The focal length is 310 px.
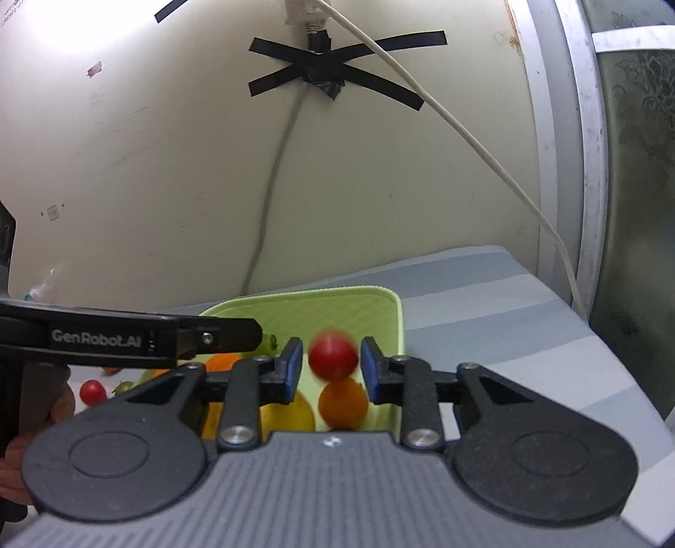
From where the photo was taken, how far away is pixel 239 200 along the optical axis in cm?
36.3

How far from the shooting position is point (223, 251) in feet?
1.292

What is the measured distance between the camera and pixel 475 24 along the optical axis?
0.251 m

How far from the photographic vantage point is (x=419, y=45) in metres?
0.271

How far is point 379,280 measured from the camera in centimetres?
35.4

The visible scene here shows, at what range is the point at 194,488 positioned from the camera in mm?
41

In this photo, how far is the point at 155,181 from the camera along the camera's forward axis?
0.352 m

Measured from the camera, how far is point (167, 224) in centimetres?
37.9

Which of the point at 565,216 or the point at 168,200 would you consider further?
the point at 168,200

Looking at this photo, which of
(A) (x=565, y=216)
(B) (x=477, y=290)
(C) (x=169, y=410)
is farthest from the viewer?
(A) (x=565, y=216)

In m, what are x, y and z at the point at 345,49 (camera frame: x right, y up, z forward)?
(0.015, 0.237, 0.276)

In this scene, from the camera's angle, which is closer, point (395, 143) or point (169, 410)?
point (169, 410)

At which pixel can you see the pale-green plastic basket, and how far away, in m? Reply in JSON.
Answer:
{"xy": [379, 303], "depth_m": 0.219}

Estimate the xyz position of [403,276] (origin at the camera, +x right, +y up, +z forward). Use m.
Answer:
(0.081, -0.006, 0.349)

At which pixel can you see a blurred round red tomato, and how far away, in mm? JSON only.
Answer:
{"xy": [333, 354], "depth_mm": 129}

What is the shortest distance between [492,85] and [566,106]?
9.4 centimetres

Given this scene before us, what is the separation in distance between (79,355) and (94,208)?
1.349 feet

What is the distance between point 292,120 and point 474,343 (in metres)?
0.288

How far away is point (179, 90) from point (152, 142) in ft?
0.247
